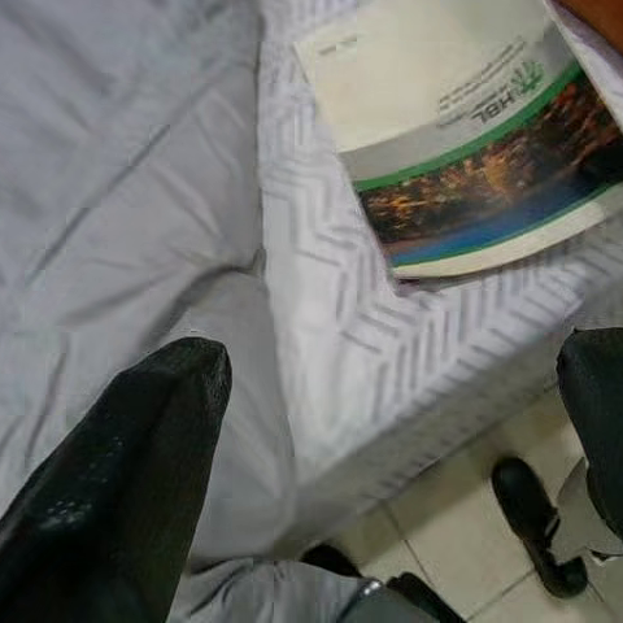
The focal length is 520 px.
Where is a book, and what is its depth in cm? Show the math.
Pixel: (462, 109)
Opposite edges: (350, 174), (582, 67)
Size in the image = sqrt((582 - 350)^2 + (174 - 67)^2) = 255 px
True size: about 20.6 cm
Distance = focal length * true size / size in the image = 520 * 20.6 / 255 = 42.0 cm
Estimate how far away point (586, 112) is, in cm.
40.4
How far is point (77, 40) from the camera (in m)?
0.432
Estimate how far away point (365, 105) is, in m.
0.435
